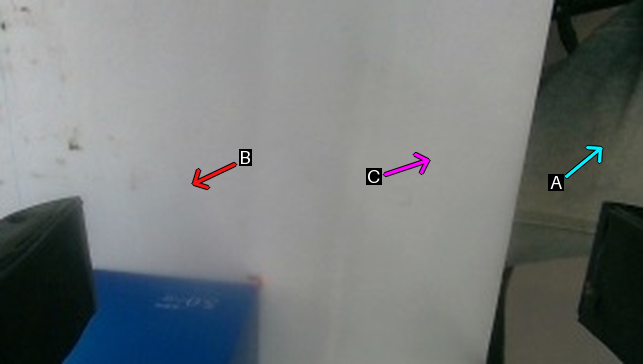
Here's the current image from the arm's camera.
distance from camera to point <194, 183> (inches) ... 11.4
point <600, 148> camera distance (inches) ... 15.5
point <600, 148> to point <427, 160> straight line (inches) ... 7.5
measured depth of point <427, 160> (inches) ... 11.0
